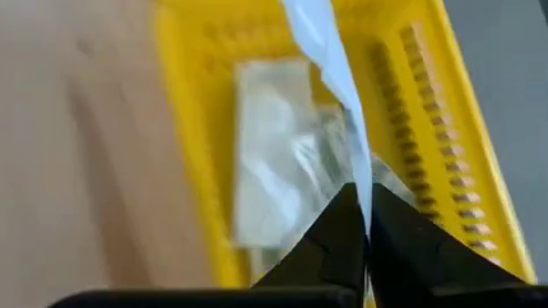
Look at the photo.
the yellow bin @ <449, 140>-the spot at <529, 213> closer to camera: the yellow bin @ <449, 140>
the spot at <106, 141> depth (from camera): 180 millimetres
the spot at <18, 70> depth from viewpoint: 176 millimetres
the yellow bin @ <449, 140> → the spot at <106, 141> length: 144 millimetres
